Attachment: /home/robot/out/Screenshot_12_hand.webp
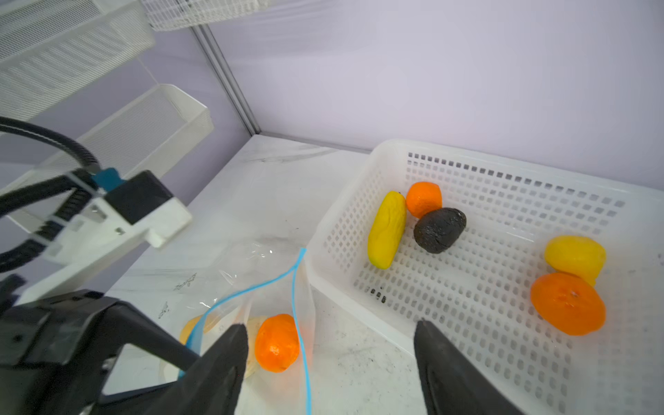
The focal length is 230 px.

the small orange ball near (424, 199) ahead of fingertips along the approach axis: 27 cm
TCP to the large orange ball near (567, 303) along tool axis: 11 cm
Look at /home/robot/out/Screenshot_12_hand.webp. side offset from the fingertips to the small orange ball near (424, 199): right 16 cm
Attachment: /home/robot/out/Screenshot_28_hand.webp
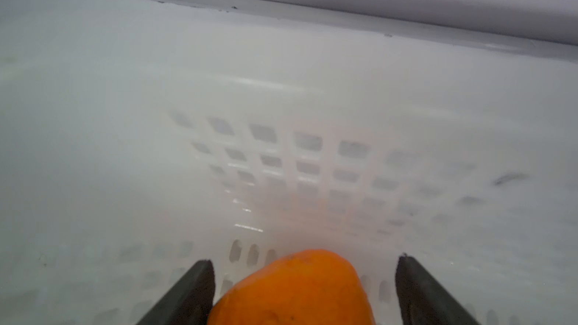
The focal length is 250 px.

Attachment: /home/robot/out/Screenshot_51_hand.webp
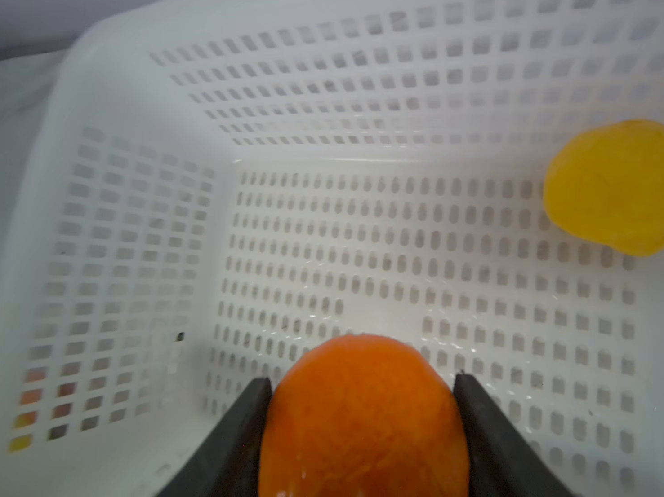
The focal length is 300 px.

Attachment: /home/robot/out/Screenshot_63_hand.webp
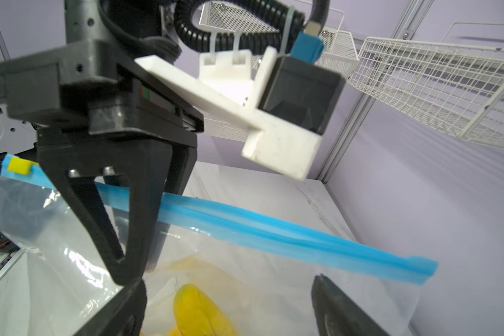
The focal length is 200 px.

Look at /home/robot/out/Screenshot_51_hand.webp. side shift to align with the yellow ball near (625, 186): right 11 cm
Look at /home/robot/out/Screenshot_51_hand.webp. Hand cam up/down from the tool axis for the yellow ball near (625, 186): up
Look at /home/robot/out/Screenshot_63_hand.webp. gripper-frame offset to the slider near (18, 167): left 14 cm; up 3 cm; forward 7 cm
